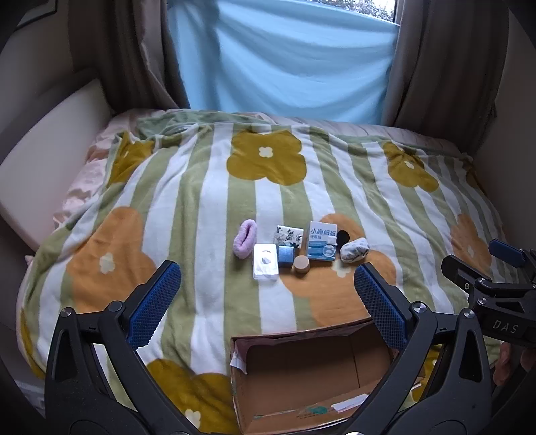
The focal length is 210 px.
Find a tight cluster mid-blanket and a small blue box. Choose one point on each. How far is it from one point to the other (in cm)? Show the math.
Tight cluster mid-blanket: at (207, 187), depth ≈ 53.6 cm
Small blue box: at (286, 255), depth ≈ 45.3 cm
Gap across the image ≈ 26.2 cm
Depth gap = 53.6 − 45.3 = 8.3 cm
Straight-line distance = √(gap across the image² + depth gap²) = √(26.2² + 8.3²) = 27.5 cm
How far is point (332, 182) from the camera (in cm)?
61.7
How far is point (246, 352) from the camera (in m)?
0.316
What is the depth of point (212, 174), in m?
0.574
